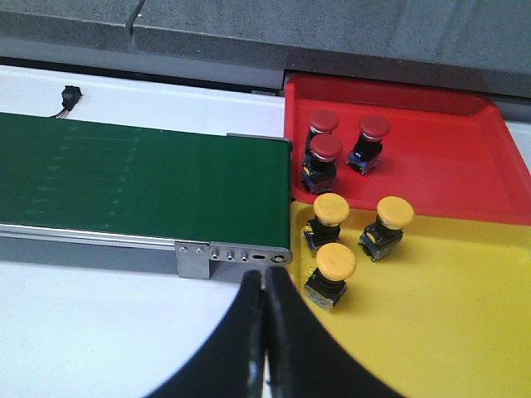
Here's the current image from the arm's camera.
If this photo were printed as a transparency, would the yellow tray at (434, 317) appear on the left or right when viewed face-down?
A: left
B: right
A: left
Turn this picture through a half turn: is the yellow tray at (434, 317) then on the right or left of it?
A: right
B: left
B: left
